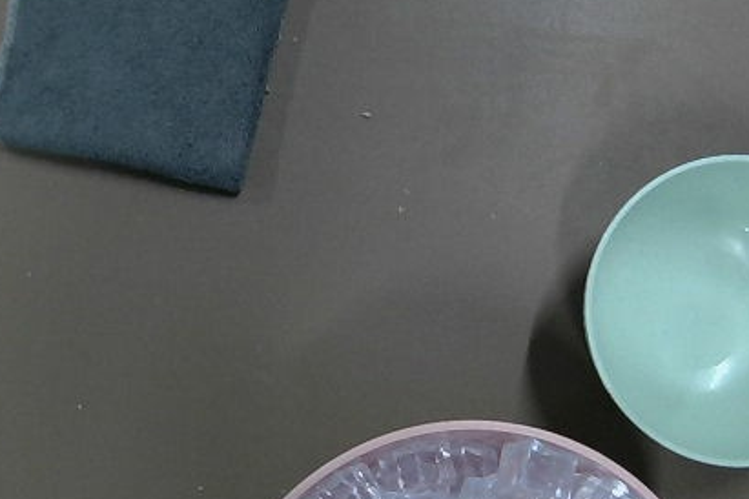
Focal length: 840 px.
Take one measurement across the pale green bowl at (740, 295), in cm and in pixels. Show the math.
True size: about 13.5 cm
Edge pixels: (738, 155), (738, 467)
Size in the image = 467 - 155 = 312 px
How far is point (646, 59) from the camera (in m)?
0.422
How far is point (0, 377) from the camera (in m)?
0.402
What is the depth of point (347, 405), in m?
0.409
